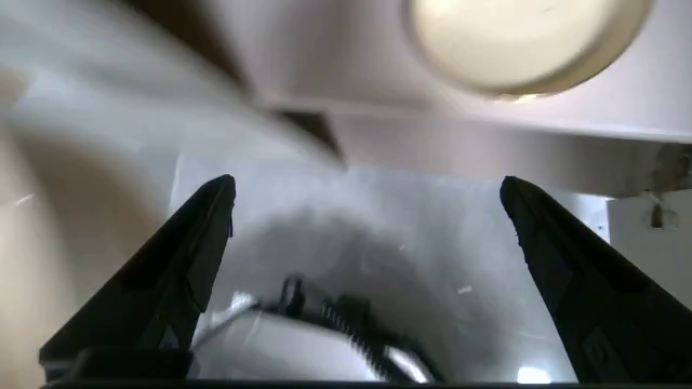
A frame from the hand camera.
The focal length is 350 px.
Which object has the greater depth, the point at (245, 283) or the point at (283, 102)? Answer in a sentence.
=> That's the point at (245, 283).
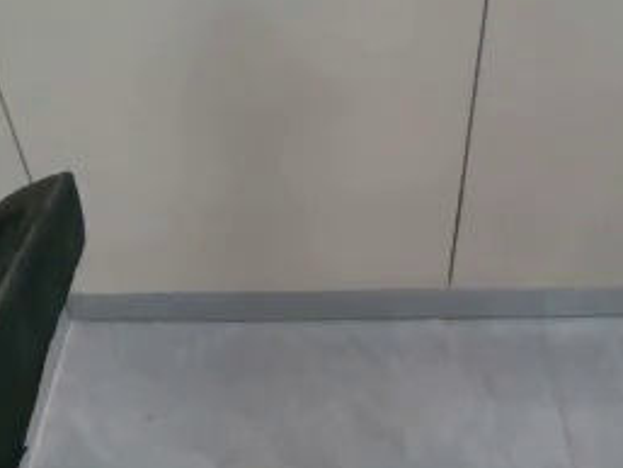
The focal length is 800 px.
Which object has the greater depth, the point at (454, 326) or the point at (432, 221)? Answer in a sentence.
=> That's the point at (454, 326).
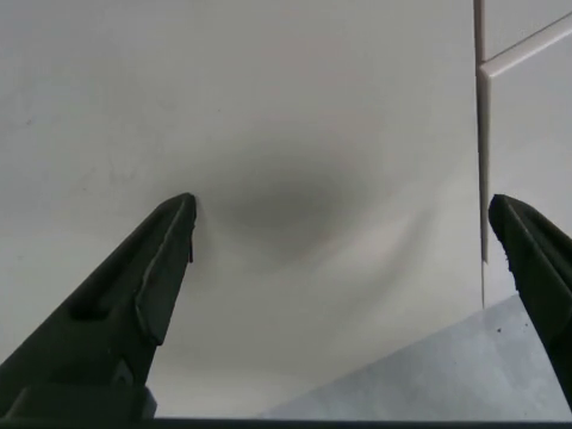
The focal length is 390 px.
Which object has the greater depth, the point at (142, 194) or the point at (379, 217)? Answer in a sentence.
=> That's the point at (379, 217).
